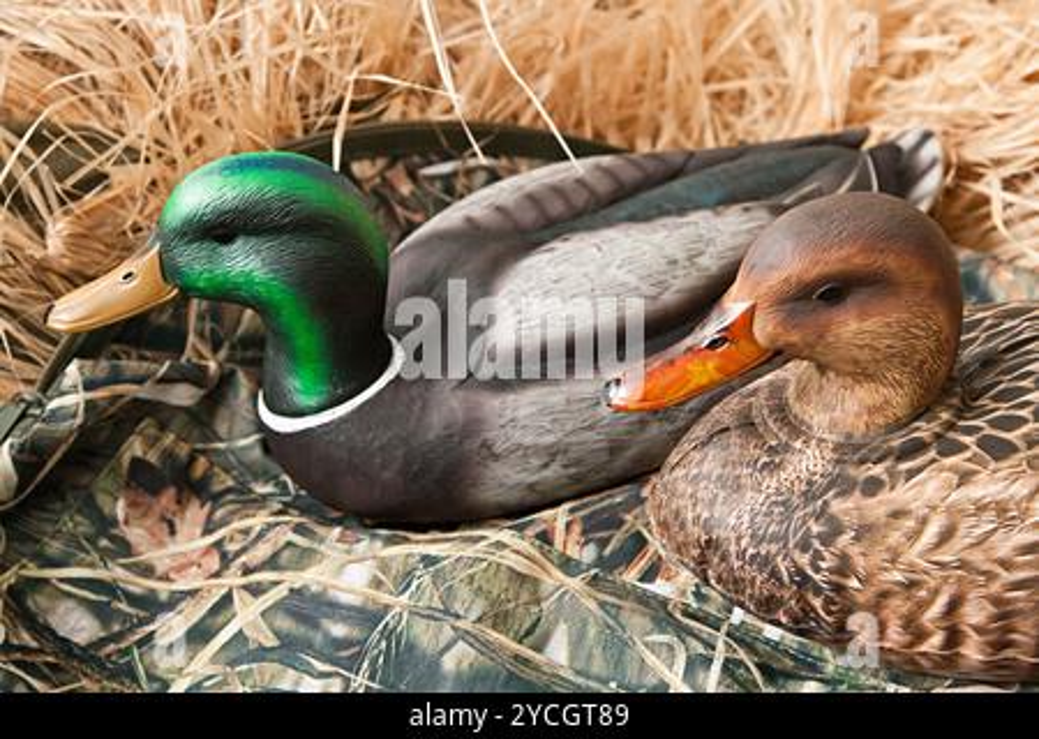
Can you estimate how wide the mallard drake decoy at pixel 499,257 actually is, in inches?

4.8 in

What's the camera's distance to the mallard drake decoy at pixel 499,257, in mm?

931 mm

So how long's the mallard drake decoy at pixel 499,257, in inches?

14.2 in

